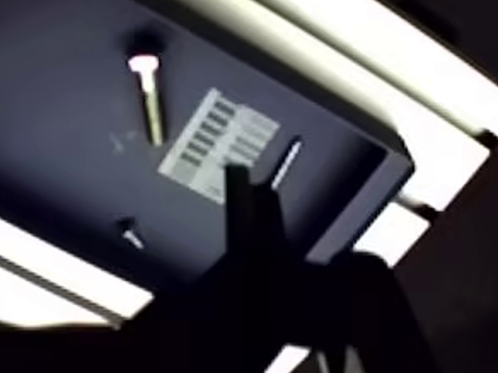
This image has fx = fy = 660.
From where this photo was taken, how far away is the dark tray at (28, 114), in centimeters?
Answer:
29.8 cm
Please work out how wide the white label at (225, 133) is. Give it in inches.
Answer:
1.4 in
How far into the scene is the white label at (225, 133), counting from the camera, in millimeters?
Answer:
299 mm
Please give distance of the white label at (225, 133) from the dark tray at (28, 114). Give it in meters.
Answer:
0.093 m
